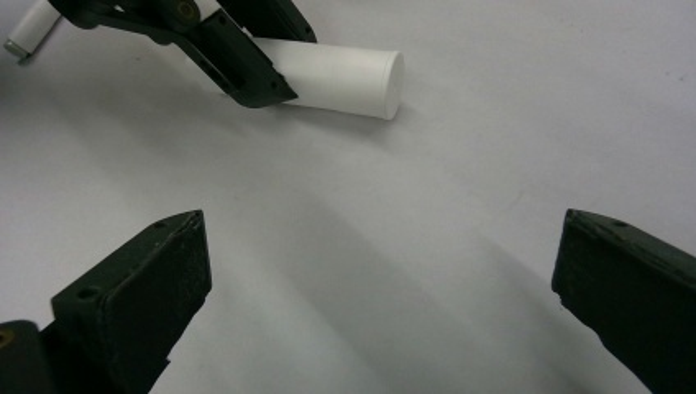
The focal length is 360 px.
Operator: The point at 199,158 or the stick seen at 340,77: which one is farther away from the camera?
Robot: the point at 199,158
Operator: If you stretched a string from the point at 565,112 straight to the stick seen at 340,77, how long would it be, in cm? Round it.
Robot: 9 cm
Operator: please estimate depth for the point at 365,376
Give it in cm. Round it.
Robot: 11 cm
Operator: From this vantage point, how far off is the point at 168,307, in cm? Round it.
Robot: 7 cm
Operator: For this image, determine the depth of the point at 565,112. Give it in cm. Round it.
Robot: 14 cm
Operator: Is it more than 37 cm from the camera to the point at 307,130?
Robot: no
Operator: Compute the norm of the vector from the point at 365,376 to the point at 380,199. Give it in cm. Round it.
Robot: 6 cm
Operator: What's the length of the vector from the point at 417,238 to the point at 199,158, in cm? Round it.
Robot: 10 cm
